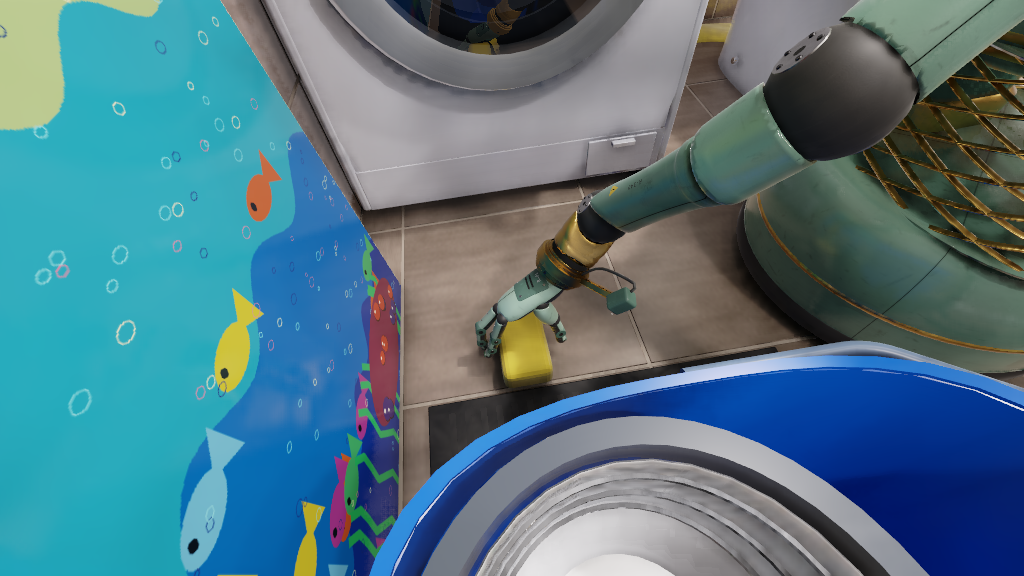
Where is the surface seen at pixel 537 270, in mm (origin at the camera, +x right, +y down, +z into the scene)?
(30, -21, 471)

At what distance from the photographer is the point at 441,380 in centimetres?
54.6

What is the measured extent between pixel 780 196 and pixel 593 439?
0.473m

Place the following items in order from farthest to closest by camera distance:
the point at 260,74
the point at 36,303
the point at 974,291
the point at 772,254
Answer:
the point at 772,254 → the point at 974,291 → the point at 260,74 → the point at 36,303

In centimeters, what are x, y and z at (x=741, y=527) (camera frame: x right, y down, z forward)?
(12.8, 13.3, 22.3)

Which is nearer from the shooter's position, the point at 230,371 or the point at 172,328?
the point at 172,328

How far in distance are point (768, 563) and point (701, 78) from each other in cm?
104.0

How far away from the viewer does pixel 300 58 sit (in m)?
0.521

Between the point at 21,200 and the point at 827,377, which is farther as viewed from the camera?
the point at 827,377

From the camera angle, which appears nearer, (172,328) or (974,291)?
(172,328)

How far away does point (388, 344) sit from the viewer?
20.79 inches

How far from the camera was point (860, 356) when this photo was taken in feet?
0.767

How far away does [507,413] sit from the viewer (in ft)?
1.667

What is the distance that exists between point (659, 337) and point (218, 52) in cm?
56.0

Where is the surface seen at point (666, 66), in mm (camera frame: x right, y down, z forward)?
(233, -334, 604)

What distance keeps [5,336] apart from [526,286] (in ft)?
1.238

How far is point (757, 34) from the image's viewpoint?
0.846 m

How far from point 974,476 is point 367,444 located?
0.464 meters

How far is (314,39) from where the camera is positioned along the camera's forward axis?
1.660 ft

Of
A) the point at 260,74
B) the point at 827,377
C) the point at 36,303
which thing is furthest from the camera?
the point at 260,74

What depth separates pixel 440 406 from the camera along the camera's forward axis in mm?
519

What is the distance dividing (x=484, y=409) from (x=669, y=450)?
33.3 centimetres

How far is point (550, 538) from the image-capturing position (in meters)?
0.268
